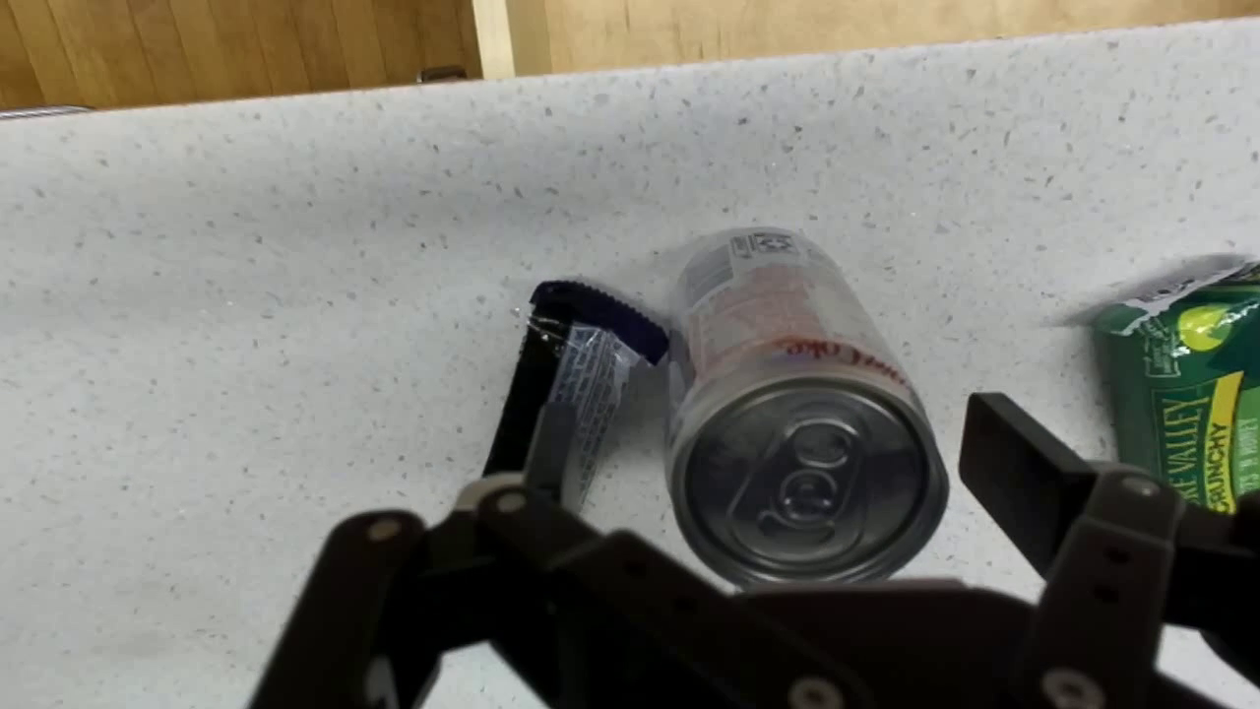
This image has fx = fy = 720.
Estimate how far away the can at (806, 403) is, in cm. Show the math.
True span ≈ 5.0 cm
Edges: (670, 410), (920, 399)
Span in the image = √((920 − 670)² + (410 − 399)²) = 250 px
Distance = focal length × true span / span in the image = 720 × 5.0 / 250 = 14.4 cm
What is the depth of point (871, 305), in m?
0.240
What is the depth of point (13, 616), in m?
0.305
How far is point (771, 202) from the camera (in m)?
0.226
